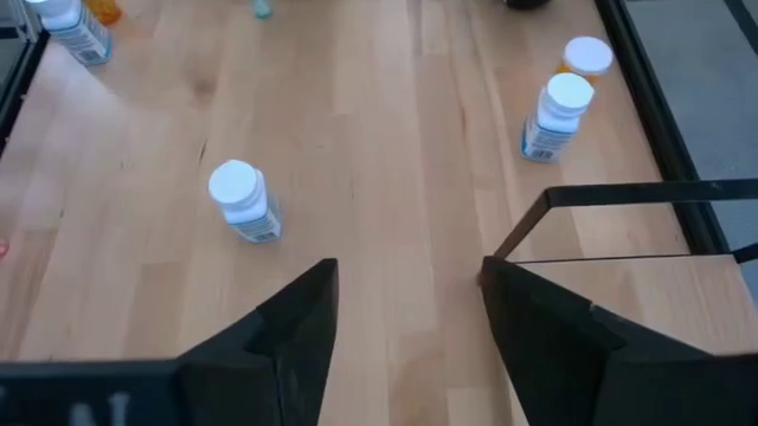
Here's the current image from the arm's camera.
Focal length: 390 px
- Poking the white medicine bottle at pixel [79, 33] so it moves toward the image's vertical centre line: left or right side?
a. right b. left
- b.
- To shift a zoomed-in viewing window from the white cap at pixel [588, 53] over to the white medicine bottle at pixel [79, 33], would the window move left or right?
a. right b. left
- b.
